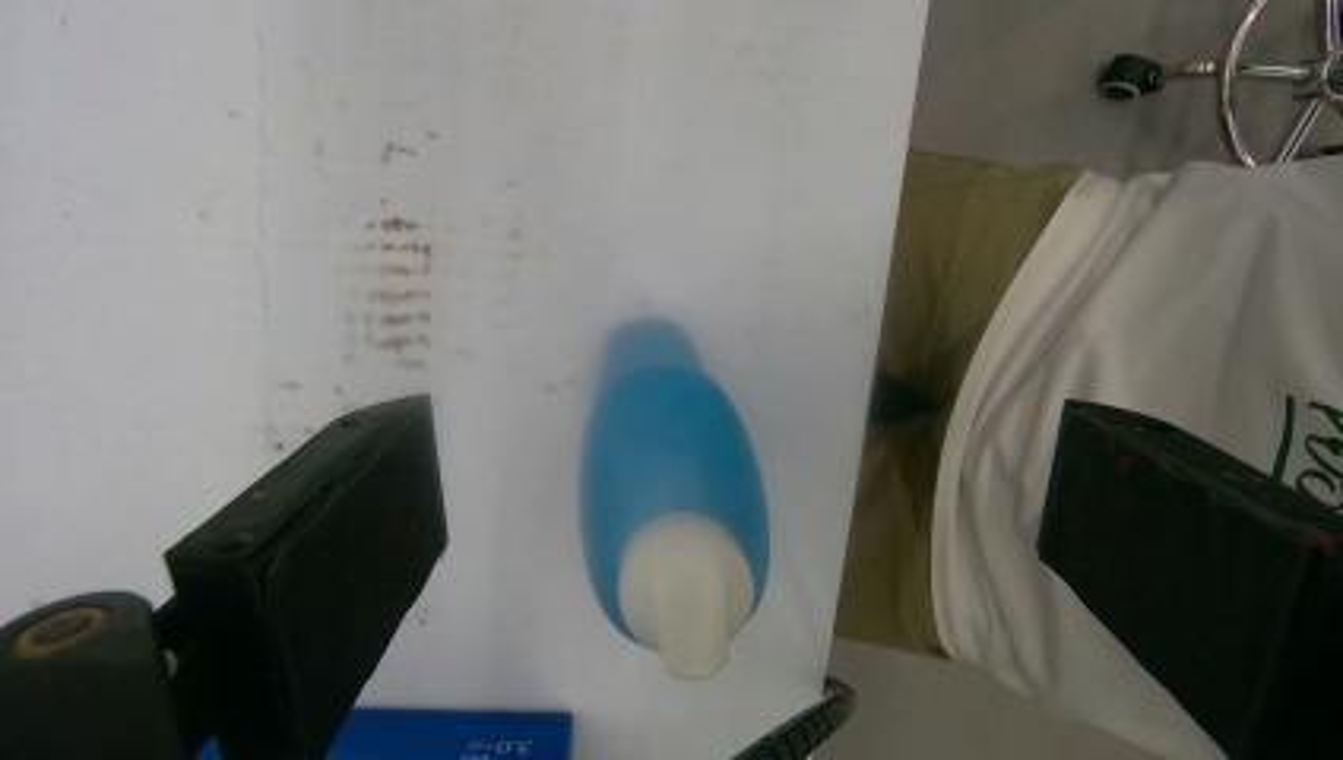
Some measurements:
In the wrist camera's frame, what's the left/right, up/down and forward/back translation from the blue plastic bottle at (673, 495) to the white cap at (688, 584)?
right by 0.4 centimeters, down by 1.7 centimeters and back by 2.3 centimeters
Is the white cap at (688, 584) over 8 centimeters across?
no
